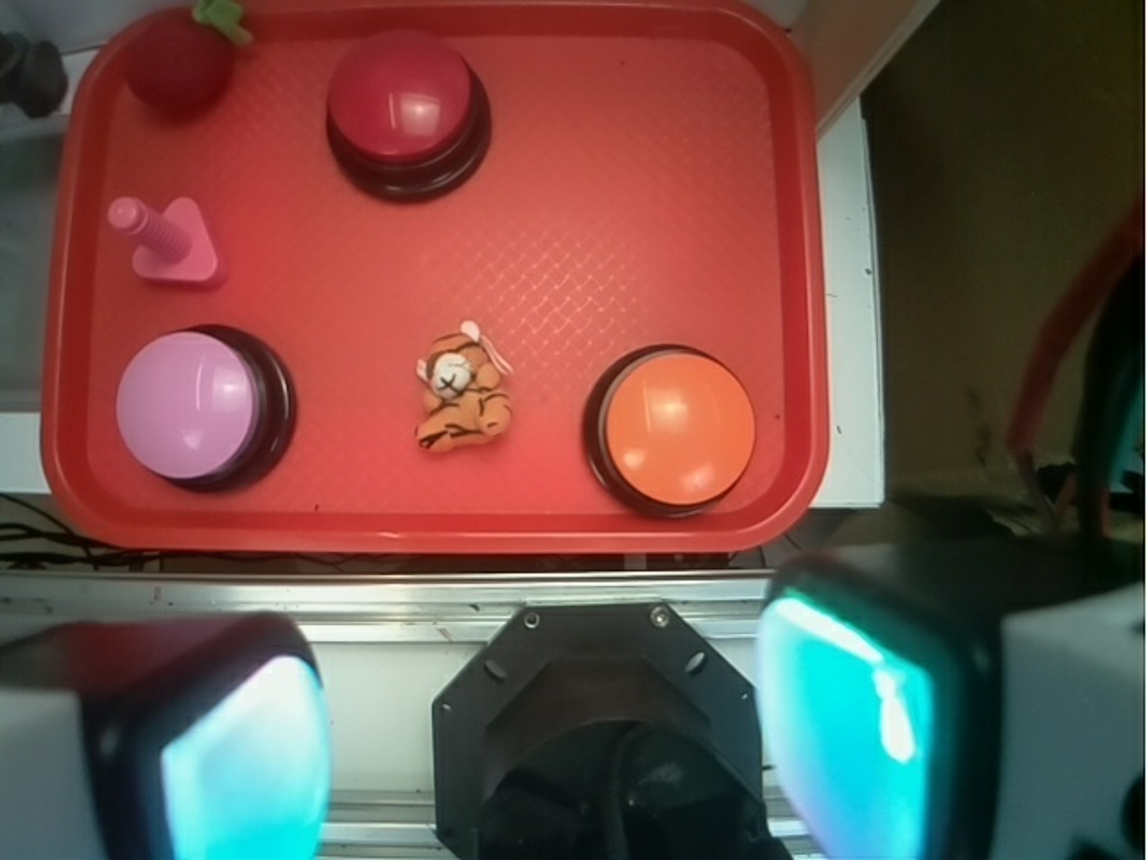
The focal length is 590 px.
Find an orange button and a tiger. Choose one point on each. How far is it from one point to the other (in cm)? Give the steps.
Orange button: pixel (678, 425), depth ≈ 27.7 cm
Tiger: pixel (465, 387), depth ≈ 28.3 cm
Offset across the image ≈ 10.2 cm
Depth offset = 28.3 - 27.7 = 0.6 cm
Distance = sqrt(offset across the image^2 + depth offset^2) = sqrt(10.2^2 + 0.6^2) = 10.2 cm
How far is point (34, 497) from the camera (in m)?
0.305
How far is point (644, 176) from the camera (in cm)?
31.9
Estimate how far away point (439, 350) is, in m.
0.285
